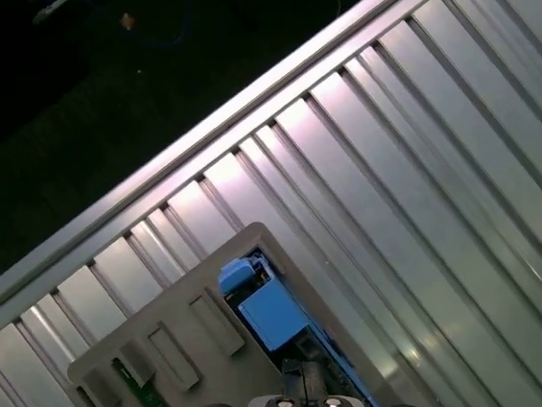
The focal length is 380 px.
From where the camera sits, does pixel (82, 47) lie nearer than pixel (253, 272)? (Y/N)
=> N
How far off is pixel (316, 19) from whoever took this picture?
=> 1161 mm
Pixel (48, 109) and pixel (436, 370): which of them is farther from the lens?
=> pixel (48, 109)
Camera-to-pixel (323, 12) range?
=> 1163 mm
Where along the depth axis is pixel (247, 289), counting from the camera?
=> 174 mm
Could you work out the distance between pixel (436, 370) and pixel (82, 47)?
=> 1268 mm
